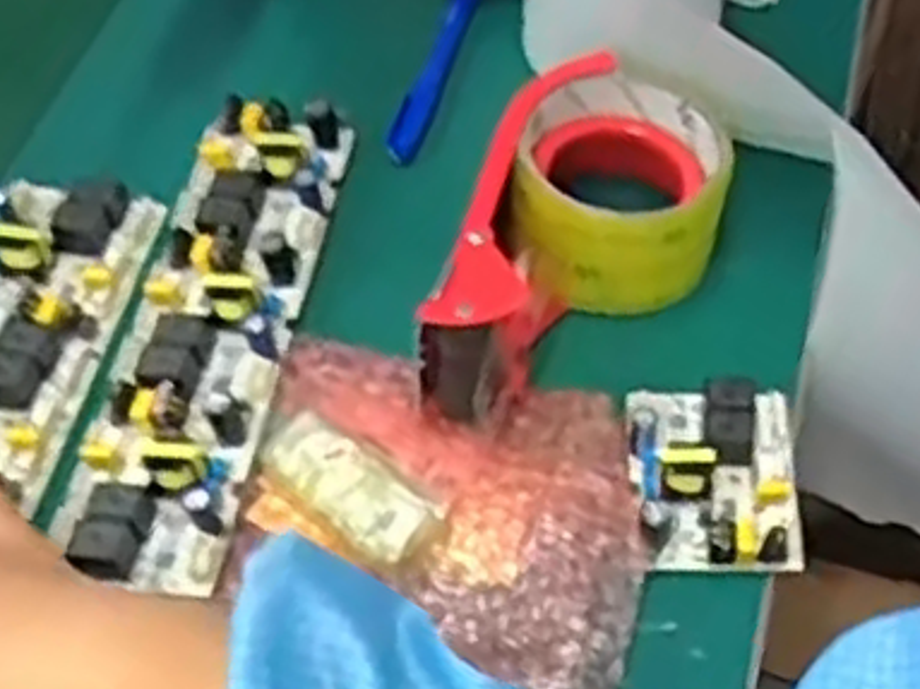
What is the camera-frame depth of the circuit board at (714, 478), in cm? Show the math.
Opposite edges: (714, 382), (714, 573)
Physical size parallel to the image plane ≈ 7.1 cm
Size in pixels = 573 - 382 = 191 px
Focal length ≈ 1390 px
Distance from the camera = focal length × physical size / size in pixels = 1390 × 7.1 / 191 = 51.7 cm
